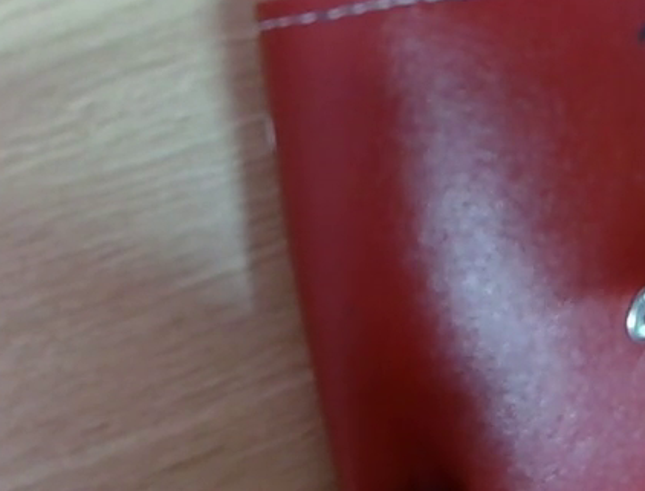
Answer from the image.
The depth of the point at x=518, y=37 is 74 millimeters.
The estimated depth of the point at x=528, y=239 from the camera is 82 millimeters.
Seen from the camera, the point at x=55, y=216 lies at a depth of 76 millimeters.
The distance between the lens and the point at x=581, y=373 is 91 millimeters.
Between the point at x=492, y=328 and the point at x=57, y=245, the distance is 59 millimeters.
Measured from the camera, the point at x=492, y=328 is 85 millimeters away.
